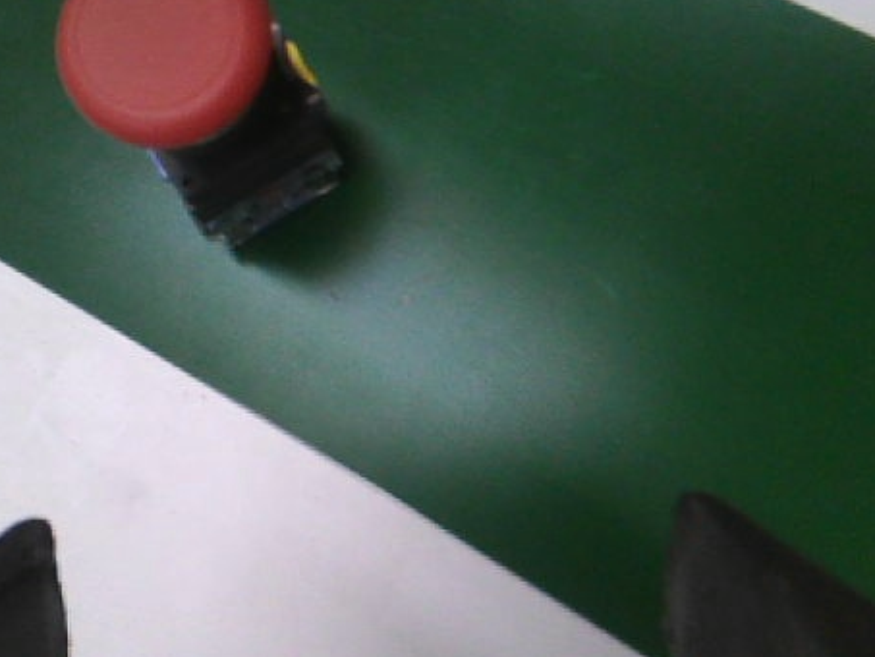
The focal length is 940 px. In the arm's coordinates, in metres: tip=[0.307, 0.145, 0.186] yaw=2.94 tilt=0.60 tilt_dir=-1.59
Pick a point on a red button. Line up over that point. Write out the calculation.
Red button: at (165, 49)
Spot straight below the gripper: (442, 559)
Error right in the picture ≈ -0.032 m
Error up in the picture ≈ 0.083 m
Picture right, in the arm's axes = (cos(yaw), sin(yaw)) = (cos(2.94), sin(2.94)) = (-0.980, 0.200)
Picture up, in the arm's axes = (-sin(yaw), cos(yaw)) = (-0.200, -0.980)
Move = error right · picture right + error up · picture up = -0.032 · (-0.980, 0.200) + 0.083 · (-0.200, -0.980) = (0.015, -0.088) m
Target = tip + move = (0.307, 0.145) + (0.015, -0.088) = (0.322, 0.057) m
Length of the move = √(0.015² + (-0.088)²) = 0.089 m
Lined up to begin with (within 0.02 m)? 0.089 ≥ 0.02, so no
